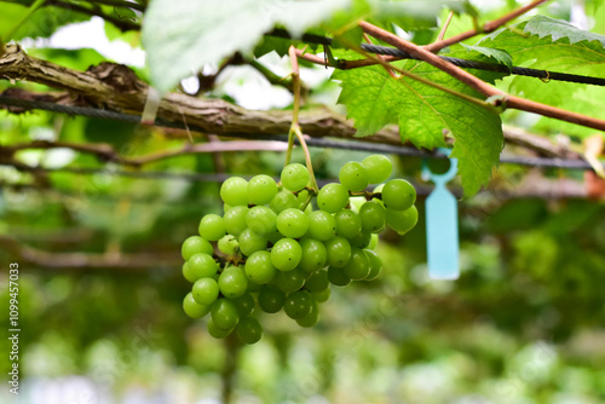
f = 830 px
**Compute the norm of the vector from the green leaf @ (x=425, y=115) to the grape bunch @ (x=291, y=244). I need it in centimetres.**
13.5 centimeters

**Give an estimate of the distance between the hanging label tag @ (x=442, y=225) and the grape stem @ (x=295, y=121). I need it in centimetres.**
16.9 centimeters

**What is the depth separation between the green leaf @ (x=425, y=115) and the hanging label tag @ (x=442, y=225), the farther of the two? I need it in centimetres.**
8.0 centimeters

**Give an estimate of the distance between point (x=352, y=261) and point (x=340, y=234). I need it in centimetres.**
1.9 centimeters

